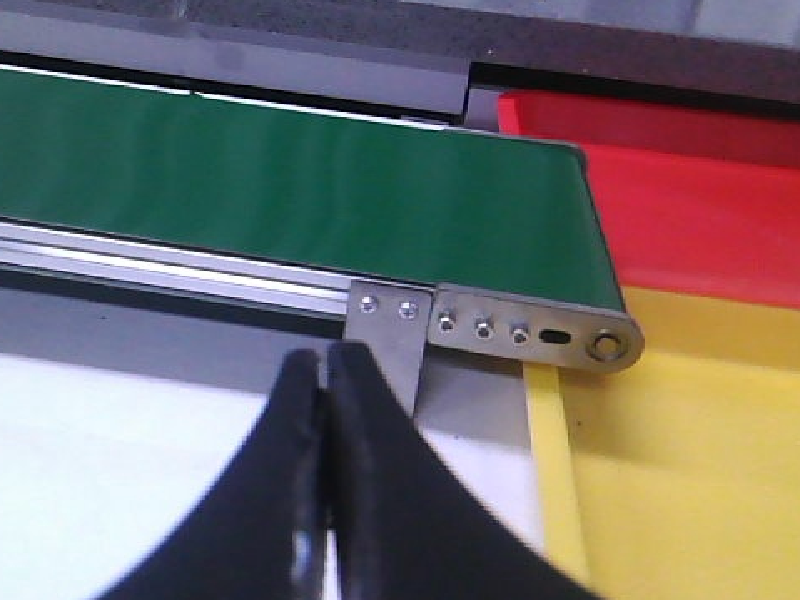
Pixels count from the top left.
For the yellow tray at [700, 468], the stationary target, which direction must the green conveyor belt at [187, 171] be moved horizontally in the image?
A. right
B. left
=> A.
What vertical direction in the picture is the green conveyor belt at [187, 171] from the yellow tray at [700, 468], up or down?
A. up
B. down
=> A.
